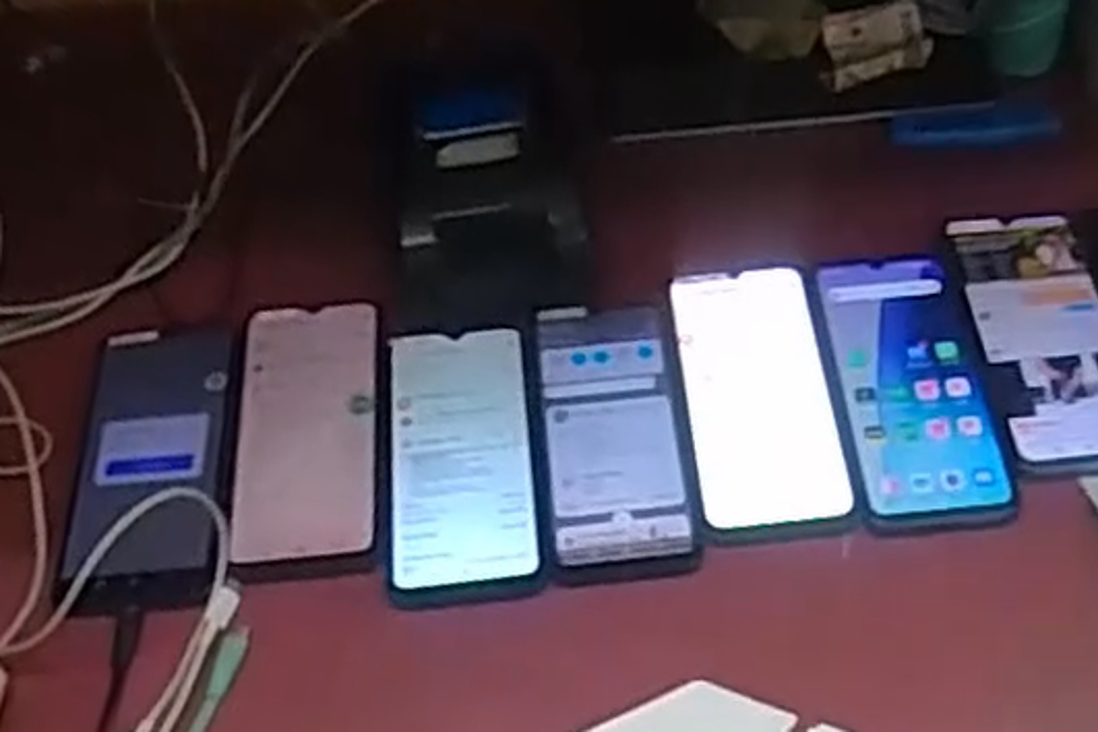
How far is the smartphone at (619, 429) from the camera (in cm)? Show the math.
Edges: (606, 311), (629, 578)
Actual size parallel to the image plane ≈ 13.8 cm
Apparent size = √((629 - 606)² + (578 - 311)²) = 268 px
Focal length ≈ 1340 px
Depth = focal length · actual size / apparent size = 1340 · 13.8 / 268 = 69.0 cm
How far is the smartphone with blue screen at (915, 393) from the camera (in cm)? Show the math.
Edges: (886, 259), (948, 525)
Actual size parallel to the image plane ≈ 14.4 cm
Apparent size = √((948 - 886)² + (525 - 259)²) = 273 px
Depth = focal length · actual size / apparent size = 1340 · 14.4 / 273 = 70.7 cm
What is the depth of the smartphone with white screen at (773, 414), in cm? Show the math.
Edges: (740, 271), (782, 527)
Actual size parallel to the image plane ≈ 13.6 cm
Apparent size = √((782 - 740)² + (527 - 271)²) = 259 px
Depth = focal length · actual size / apparent size = 1340 · 13.6 / 259 = 70.4 cm
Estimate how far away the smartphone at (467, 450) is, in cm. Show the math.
Edges: (449, 334), (469, 600)
Actual size parallel to the image plane ≈ 13.5 cm
Apparent size = √((469 - 449)² + (600 - 334)²) = 267 px
Depth = focal length · actual size / apparent size = 1340 · 13.5 / 267 = 67.8 cm
